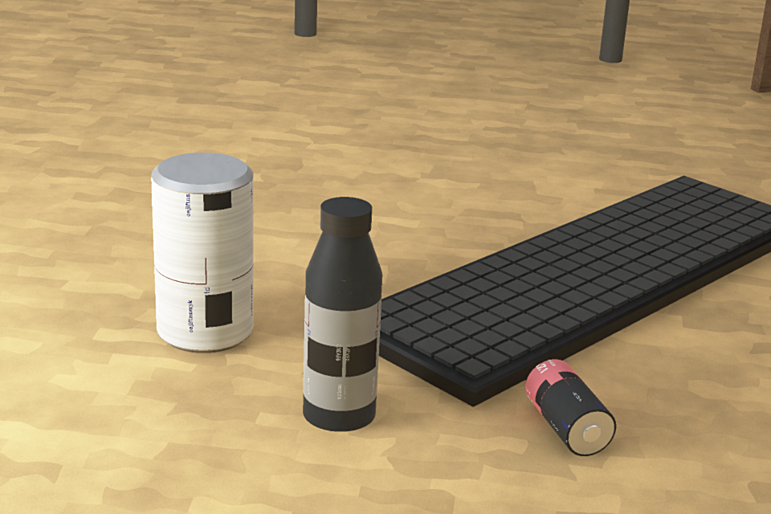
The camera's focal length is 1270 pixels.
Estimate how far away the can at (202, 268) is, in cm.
84.5
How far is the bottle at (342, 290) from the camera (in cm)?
78.7
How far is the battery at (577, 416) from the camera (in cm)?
80.3
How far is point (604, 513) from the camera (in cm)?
70.9
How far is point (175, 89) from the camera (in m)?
1.364
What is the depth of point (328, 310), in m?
0.738
